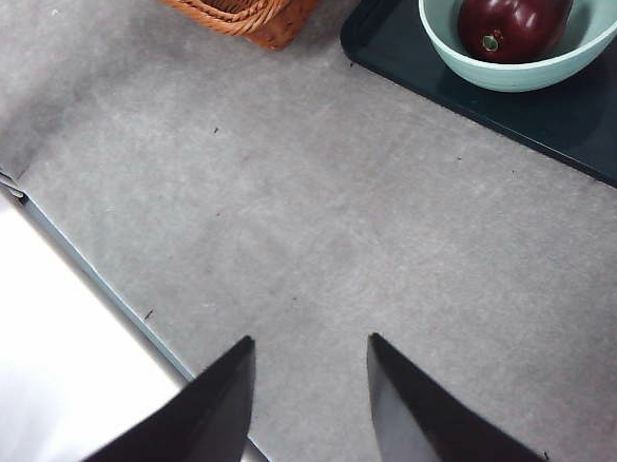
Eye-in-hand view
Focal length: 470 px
### Does the camera see pixel (304, 237) from a shorter distance than the plum @ (514, 20)?
nope

### How far away from the viewer does pixel (237, 305) sit, in centimetres?
33.5

### Need the farther of pixel (320, 81) and pixel (540, 141) from the camera.
pixel (320, 81)

